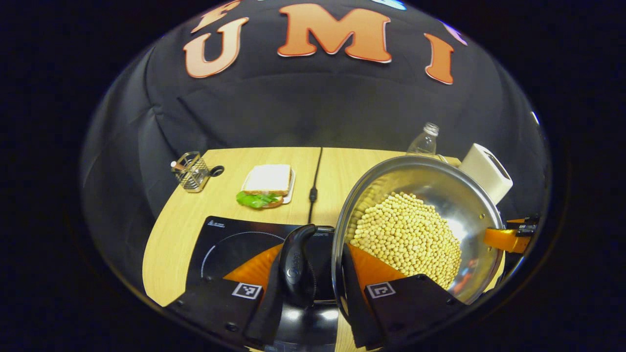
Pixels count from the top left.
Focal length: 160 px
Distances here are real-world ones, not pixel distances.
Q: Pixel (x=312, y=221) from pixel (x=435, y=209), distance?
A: I'd say 25.1 cm.
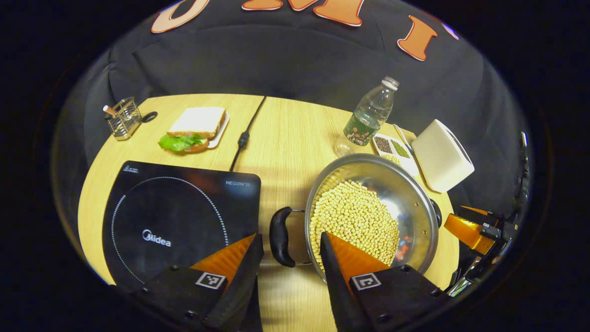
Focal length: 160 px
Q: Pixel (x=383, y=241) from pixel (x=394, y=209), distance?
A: I'd say 8.1 cm.
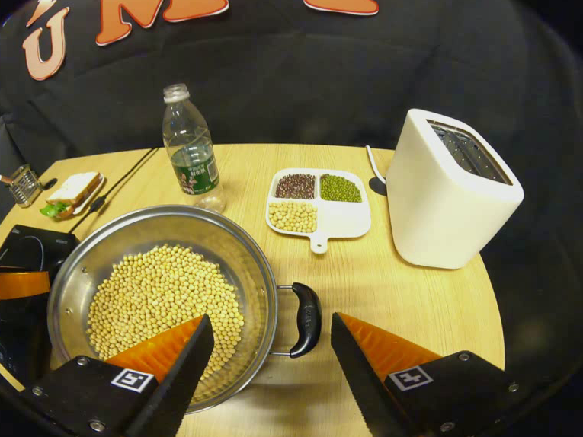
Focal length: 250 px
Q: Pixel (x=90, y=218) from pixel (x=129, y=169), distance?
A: I'd say 16.1 cm.
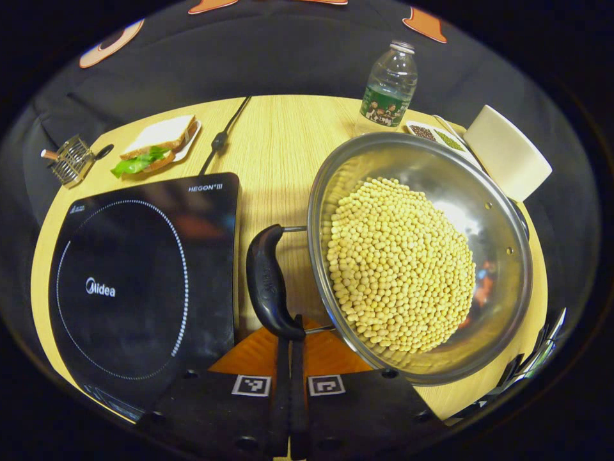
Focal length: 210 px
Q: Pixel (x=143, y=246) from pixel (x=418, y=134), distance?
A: I'd say 47.9 cm.
